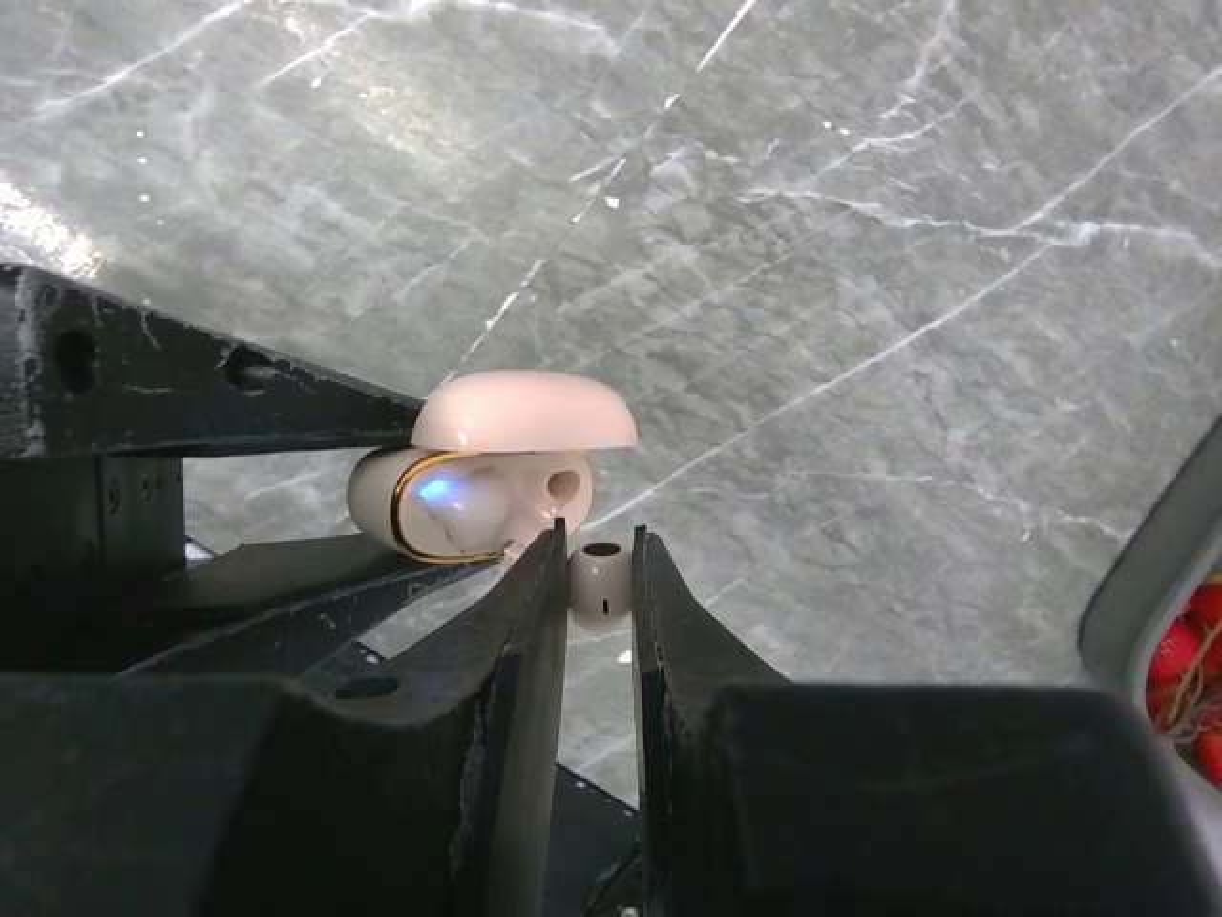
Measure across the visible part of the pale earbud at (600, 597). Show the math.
Physical size ≈ 1.9 cm
Edges: (600, 541), (600, 633)
Size in the image = 633 - 541 = 92 px
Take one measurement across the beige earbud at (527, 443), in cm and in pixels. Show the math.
Physical size ≈ 5.2 cm
Edges: (402, 551), (597, 383)
Size in the image = sqrt((597 - 402)^2 + (551 - 383)^2) = 257 px
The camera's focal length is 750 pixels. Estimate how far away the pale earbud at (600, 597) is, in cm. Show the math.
Distance = focal length * physical size / size in the image = 750 * 1.9 / 92 = 15.5 cm
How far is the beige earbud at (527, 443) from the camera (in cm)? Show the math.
Distance = focal length * physical size / size in the image = 750 * 5.2 / 257 = 15.2 cm
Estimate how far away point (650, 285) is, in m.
0.384
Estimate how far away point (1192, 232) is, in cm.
45.4
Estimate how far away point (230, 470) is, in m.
0.356
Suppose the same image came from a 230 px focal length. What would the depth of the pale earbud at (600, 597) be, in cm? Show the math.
Distance = focal length * physical size / size in the image = 230 * 1.9 / 92 = 4.8 cm
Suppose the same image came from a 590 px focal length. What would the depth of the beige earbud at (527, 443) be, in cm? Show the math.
Distance = focal length * physical size / size in the image = 590 * 5.2 / 257 = 11.9 cm
